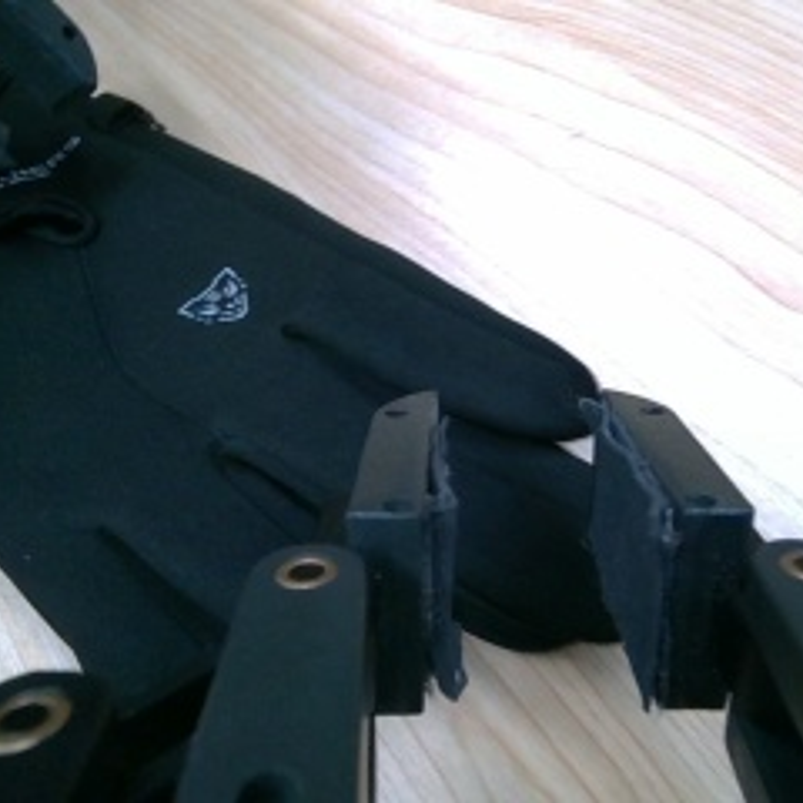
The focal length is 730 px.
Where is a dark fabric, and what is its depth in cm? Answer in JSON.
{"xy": [112, 342], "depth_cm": 17.2}
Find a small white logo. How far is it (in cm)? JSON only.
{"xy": [219, 306], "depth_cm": 17.3}
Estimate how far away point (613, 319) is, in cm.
16.6
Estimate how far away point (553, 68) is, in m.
0.203
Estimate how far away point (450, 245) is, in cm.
18.1
